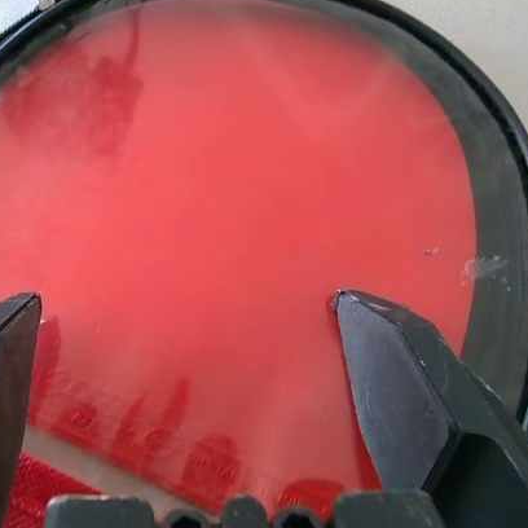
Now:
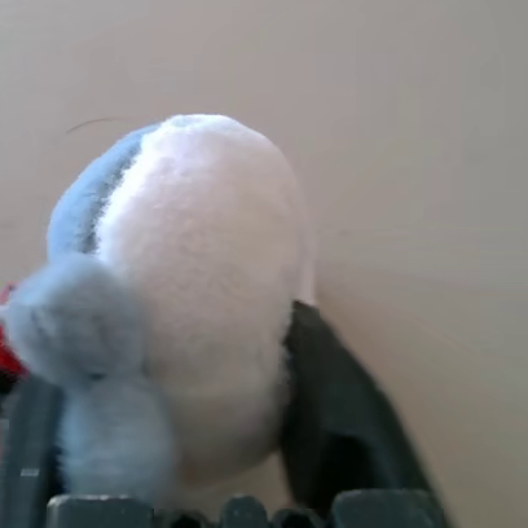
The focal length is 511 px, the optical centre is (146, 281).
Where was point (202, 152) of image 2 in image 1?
out of view
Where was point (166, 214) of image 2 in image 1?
out of view
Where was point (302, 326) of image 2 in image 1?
on the gripper
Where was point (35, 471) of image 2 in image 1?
on the gripper
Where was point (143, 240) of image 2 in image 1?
out of view
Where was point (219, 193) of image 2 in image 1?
out of view
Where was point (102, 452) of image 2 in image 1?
out of view
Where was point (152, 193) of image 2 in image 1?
out of view
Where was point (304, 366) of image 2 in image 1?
on the gripper
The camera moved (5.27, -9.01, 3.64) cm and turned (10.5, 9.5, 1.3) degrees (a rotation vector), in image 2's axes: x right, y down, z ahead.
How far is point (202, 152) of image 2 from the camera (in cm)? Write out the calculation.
Same point in image 1: out of view, so can't triangulate
Estimated depth ≈ 9.5 cm
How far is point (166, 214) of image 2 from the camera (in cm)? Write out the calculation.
Same point in image 1: out of view, so can't triangulate
Estimated depth ≈ 8.7 cm
